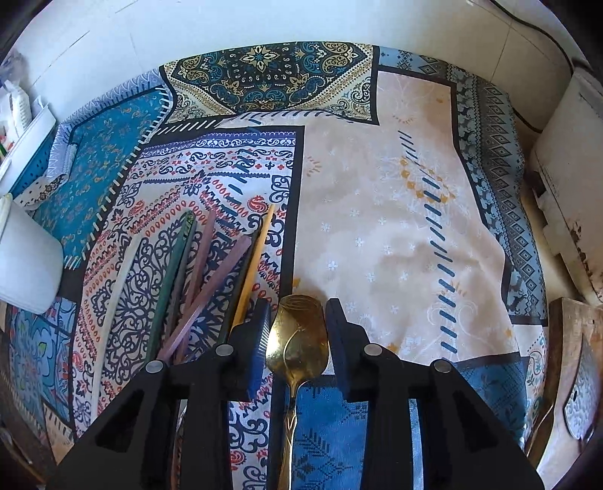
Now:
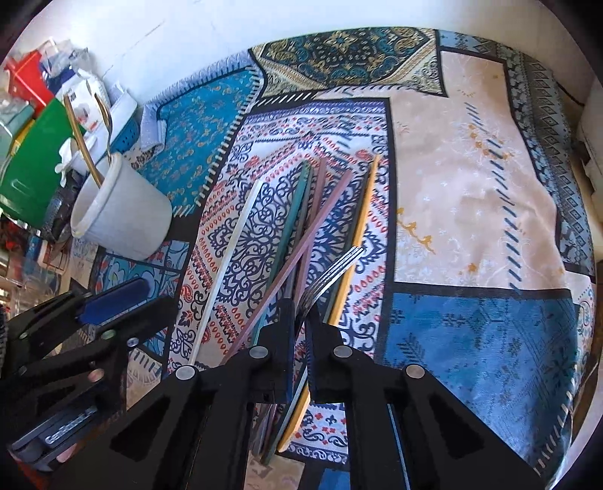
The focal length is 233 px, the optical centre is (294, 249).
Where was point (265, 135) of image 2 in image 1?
[154, 174]
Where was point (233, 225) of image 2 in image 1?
[111, 290]
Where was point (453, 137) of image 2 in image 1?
[378, 175]
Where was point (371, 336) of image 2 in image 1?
[263, 432]
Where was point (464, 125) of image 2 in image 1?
[394, 160]
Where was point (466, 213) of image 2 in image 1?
[387, 279]
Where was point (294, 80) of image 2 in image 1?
[204, 103]
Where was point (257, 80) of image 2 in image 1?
[167, 102]
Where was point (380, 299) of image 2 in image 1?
[269, 393]
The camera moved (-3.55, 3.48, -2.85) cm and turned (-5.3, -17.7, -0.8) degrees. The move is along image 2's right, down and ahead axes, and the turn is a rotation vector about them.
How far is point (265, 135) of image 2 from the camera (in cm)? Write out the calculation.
In image 1: (154, 174)
Lens distortion: too large to triangulate
Estimated depth ≈ 22.6 cm
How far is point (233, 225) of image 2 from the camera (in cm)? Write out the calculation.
In image 1: (111, 290)
Lens distortion: too large to triangulate
Estimated depth ≈ 19.8 cm
